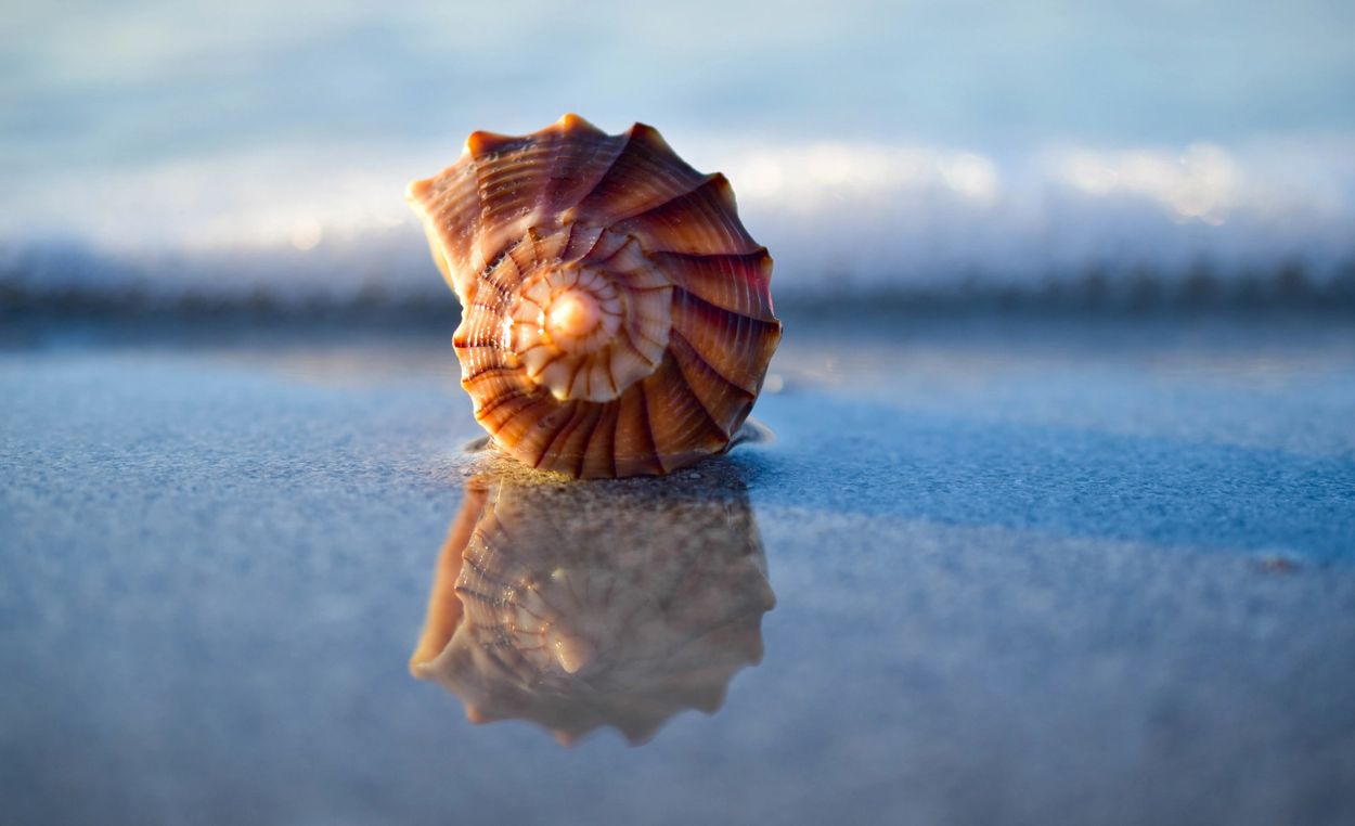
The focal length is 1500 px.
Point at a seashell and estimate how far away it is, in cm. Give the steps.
Pixel: (599, 297)
Edge pixels: (477, 131), (715, 451)
Apparent size = √((715 − 477)² + (451 − 131)²) = 399 px
Actual size ≈ 6.0 cm
Depth = focal length × actual size / apparent size = 1500 × 6.0 / 399 = 22.6 cm
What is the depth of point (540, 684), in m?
0.169
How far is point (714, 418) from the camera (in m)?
0.229
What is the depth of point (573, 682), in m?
0.170
